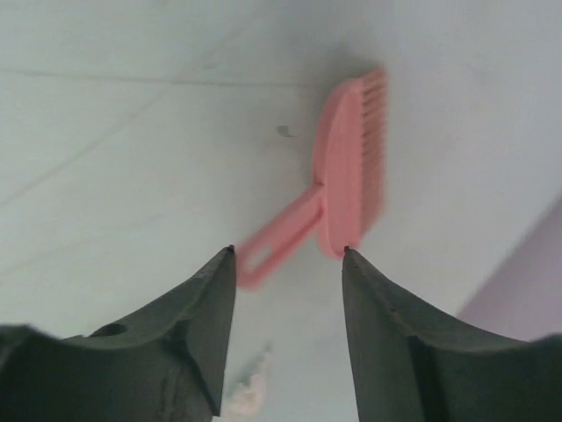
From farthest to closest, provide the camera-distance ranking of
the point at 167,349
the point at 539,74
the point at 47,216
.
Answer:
the point at 539,74, the point at 47,216, the point at 167,349

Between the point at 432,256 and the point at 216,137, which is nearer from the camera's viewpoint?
the point at 216,137

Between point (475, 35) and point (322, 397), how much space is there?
1.214 feet

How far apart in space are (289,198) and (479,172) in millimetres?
241

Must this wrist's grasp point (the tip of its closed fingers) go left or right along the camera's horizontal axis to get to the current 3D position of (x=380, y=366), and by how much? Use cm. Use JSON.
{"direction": "right", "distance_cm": 1.9}

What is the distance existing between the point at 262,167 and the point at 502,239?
1.253ft

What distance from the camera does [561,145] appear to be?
1.551ft

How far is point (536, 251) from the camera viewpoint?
0.53 m

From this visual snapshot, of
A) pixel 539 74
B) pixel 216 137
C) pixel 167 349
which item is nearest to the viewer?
pixel 167 349

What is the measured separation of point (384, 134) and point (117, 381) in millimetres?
280

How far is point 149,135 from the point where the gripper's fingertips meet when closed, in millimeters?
112

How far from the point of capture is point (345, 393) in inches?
15.97

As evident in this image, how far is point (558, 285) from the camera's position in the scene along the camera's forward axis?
49.2 cm

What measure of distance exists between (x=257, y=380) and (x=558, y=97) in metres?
0.45

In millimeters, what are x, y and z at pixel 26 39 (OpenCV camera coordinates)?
(-111, -75, 168)

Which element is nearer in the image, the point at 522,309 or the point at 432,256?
the point at 432,256

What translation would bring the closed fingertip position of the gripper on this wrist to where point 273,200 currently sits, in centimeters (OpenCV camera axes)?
(-0.9, -2.5, 11.7)

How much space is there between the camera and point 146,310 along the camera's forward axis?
87 mm

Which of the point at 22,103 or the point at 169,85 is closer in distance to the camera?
the point at 22,103

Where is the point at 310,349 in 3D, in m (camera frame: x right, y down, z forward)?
(0.027, 0.127, 0.347)

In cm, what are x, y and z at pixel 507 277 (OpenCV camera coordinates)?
(32.1, 9.4, 52.1)

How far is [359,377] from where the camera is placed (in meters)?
0.11

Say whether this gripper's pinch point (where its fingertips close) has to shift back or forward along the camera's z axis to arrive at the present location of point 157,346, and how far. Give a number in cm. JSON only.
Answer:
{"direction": "back", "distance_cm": 8.8}

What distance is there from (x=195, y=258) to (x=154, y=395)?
7.61 inches

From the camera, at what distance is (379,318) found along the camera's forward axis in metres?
0.09

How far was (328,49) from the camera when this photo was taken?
0.25 m

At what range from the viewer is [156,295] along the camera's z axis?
245 mm
